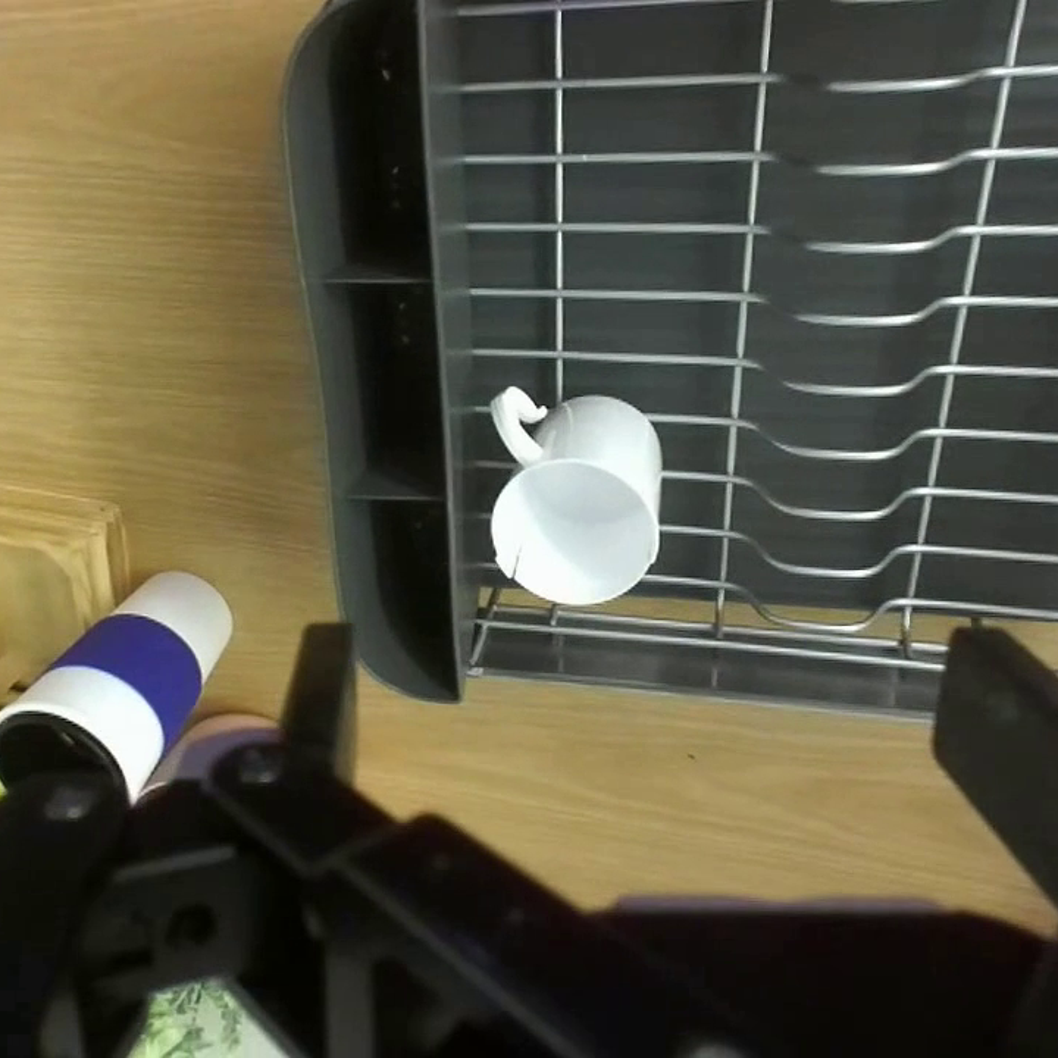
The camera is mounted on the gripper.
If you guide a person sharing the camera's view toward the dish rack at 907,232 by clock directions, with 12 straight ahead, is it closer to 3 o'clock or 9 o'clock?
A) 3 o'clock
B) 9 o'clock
A)
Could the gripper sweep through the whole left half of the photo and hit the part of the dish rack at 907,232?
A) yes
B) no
B)
